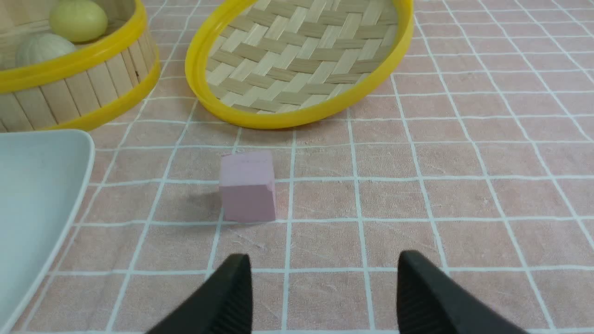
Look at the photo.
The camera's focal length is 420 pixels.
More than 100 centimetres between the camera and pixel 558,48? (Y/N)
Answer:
N.
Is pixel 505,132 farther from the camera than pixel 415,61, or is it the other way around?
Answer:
Pixel 415,61 is further away.
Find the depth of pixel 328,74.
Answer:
It's about 37.7 centimetres away.
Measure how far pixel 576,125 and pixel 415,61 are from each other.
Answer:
Roughly 16.5 centimetres in a straight line.
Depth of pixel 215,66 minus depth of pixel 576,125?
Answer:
Pixel 215,66 is farther by 8.1 centimetres.
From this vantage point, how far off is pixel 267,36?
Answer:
I'd say 44.5 centimetres.
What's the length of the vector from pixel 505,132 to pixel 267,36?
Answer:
Around 25.2 centimetres.
